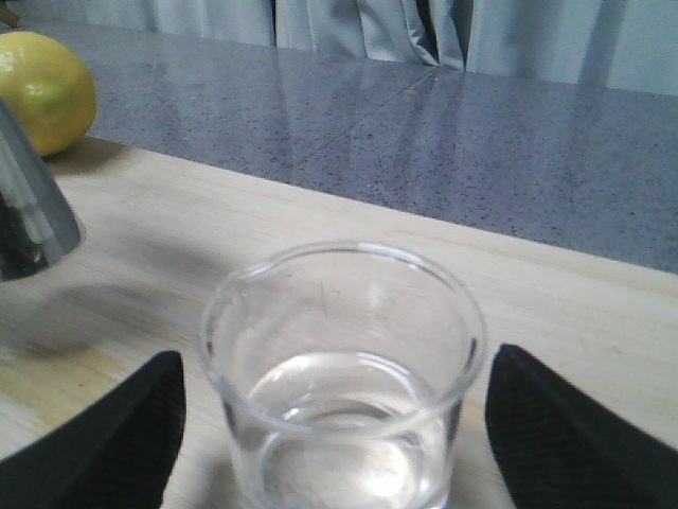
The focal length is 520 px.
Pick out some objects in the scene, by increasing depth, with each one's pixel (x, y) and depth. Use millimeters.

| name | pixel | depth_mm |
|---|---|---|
| clear glass cup | [341, 373] | 153 |
| yellow lemon | [51, 91] | 255 |

